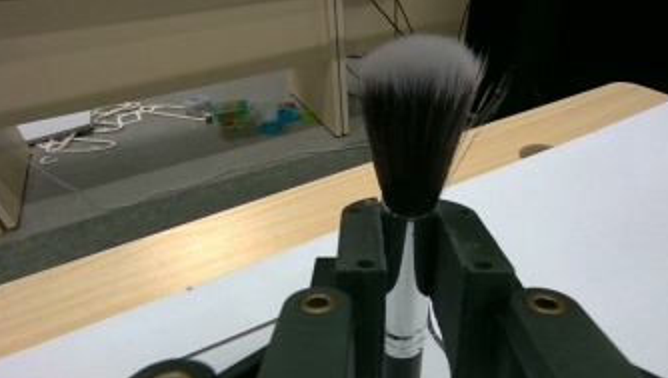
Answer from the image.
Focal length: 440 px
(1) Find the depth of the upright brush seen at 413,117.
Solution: About 0.08 metres.
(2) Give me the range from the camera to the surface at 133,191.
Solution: About 1.52 metres.
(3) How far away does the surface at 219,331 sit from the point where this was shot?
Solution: About 0.26 metres.
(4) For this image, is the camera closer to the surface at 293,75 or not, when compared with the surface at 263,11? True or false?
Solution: False.
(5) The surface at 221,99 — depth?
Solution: About 1.95 metres.
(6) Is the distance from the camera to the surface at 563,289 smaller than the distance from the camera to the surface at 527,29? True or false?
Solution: True.
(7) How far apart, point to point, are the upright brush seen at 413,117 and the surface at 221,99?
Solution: About 1.98 metres.
